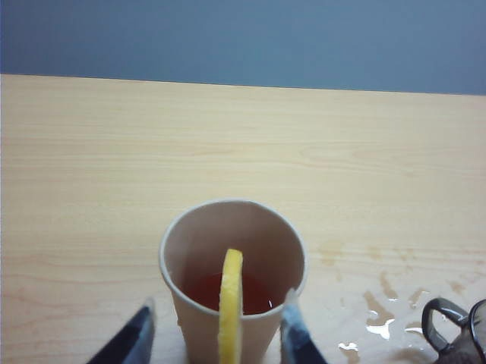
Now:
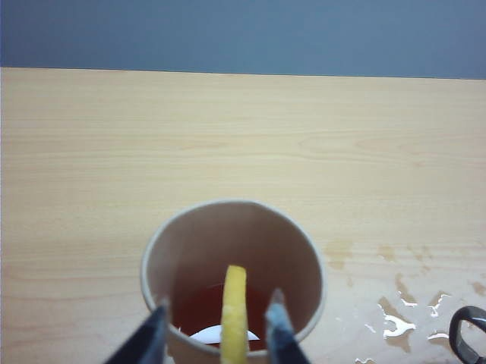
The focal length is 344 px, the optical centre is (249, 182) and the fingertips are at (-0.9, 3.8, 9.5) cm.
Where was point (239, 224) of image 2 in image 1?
[240, 220]
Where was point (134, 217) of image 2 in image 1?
[150, 214]
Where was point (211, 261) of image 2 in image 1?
[215, 252]
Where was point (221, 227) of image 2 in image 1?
[225, 223]
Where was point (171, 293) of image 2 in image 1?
[182, 277]
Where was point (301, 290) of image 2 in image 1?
[290, 275]
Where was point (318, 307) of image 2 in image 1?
[299, 286]
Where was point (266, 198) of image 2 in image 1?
[267, 200]
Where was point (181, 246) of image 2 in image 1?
[191, 237]
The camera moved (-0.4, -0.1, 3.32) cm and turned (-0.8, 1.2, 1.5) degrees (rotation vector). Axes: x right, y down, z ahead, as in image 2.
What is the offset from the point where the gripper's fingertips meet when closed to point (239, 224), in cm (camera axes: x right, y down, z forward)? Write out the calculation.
In image 1: (240, 220)
Lens distortion: small
With the camera's turn undone = (240, 220) rotated by (0.8, -1.2, -1.5) degrees = (234, 215)
Disparity in y = 215 - 224 = -9 px, too small to triangulate
Estimated depth ≈ 17.3 cm
Right of the camera = (x - centre x) * depth / focal length = (239 - 249) * 17.3 / 344 = -0.5 cm
Down from the camera = (y - centre y) * depth / focal length = (224 - 182) * 17.3 / 344 = 2.1 cm
Offset = (right, down, depth) - fingertips = (-0.5, 2.1, 17.3) - (-0.9, 3.8, 9.5) = (0.4, -1.7, 7.8) cm
Between the fingers? no
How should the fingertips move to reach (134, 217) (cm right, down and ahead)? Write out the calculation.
In image 1: (150, 214)
Lens distortion: small
With the camera's turn undone = (150, 214) rotated by (0.8, -1.2, -1.5) degrees = (143, 212)
Disparity in x = 143 - 134 = 9 px, too small to triangulate
Estimated depth ≈ 28.1 cm
Right of the camera = (x - centre x) * depth / focal length = (134 - 249) * 28.1 / 344 = -9.4 cm
Down from the camera = (y - centre y) * depth / focal length = (217 - 182) * 28.1 / 344 = 2.9 cm
Offset = (right, down, depth) - fingertips = (-9.4, 2.9, 28.1) - (-0.9, 3.8, 9.5) = (-8.5, -0.9, 18.6) cm
Between the fingers? no
